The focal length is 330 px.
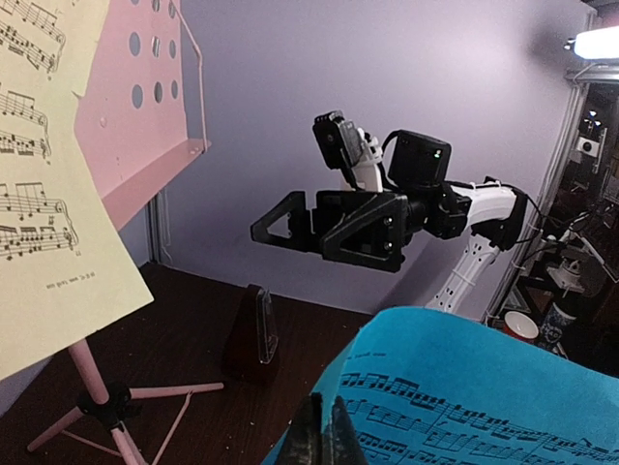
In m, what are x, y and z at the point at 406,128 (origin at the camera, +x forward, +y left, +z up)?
(0.680, -0.196, 0.255)

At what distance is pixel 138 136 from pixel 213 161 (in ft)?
1.923

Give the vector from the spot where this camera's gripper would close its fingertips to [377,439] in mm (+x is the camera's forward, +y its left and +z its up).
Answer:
(96, -39, -79)

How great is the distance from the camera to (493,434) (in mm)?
170

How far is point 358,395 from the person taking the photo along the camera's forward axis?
169 millimetres

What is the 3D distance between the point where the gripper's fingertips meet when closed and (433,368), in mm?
96

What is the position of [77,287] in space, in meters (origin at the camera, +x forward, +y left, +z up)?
(0.107, 0.098, -0.018)

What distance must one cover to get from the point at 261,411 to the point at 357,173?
461 mm

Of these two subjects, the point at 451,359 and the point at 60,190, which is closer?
the point at 60,190

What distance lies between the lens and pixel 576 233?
0.589 m

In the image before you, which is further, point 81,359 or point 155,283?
point 155,283

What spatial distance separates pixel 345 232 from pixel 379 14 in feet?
1.962

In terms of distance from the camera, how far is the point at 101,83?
0.158 meters

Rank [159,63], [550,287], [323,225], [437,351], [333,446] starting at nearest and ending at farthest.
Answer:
[333,446] → [437,351] → [159,63] → [323,225] → [550,287]

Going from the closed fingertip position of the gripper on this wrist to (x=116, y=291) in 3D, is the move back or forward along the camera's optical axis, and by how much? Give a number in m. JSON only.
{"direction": "forward", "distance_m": 0.031}

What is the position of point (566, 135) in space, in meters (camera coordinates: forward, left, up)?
(0.589, -0.586, 0.254)

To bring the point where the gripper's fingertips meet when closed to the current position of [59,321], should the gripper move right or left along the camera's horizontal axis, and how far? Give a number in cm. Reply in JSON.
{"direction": "left", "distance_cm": 9.5}

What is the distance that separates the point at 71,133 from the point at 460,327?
0.756ft

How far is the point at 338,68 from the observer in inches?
25.37

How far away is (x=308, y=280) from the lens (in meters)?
0.895

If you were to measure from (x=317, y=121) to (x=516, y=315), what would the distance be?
85.3cm

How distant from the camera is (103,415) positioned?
0.242 meters

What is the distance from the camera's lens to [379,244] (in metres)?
0.269

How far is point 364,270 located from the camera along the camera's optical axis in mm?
857

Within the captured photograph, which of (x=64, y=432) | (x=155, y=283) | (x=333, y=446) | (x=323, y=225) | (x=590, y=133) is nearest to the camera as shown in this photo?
(x=333, y=446)

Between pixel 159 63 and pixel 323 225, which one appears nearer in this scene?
pixel 159 63

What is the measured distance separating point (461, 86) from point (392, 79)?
158 millimetres
